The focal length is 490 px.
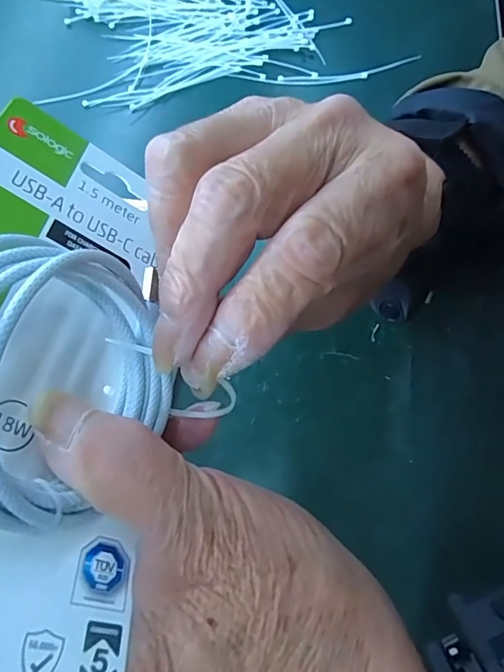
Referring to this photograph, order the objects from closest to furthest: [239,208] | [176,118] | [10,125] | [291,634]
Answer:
[239,208]
[291,634]
[10,125]
[176,118]

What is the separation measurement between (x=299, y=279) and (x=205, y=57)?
334mm

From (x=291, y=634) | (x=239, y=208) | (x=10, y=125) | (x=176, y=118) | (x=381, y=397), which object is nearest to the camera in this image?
(x=239, y=208)

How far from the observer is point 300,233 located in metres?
0.129

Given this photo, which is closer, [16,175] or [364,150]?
[364,150]

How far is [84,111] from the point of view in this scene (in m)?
0.371

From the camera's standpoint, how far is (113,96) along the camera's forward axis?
0.375m

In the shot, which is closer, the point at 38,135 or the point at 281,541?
the point at 281,541

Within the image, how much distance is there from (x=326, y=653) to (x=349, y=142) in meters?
0.149

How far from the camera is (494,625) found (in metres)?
0.187

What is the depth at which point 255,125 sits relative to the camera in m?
0.147

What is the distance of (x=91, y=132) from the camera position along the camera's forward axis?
0.366m

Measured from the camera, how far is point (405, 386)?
29.6 centimetres

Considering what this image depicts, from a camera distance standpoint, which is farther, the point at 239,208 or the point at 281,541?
the point at 281,541

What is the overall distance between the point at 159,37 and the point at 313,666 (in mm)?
432

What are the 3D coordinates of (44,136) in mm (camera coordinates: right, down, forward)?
(-82, -80, 182)

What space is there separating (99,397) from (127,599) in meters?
0.060

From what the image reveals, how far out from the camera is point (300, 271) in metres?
0.130

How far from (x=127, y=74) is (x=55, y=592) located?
0.378m

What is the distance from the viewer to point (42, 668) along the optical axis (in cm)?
13.0

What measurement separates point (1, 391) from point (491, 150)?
234 millimetres

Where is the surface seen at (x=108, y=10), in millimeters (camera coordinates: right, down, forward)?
(-130, -295, 400)

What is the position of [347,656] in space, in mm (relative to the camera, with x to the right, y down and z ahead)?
(27, 90, 157)
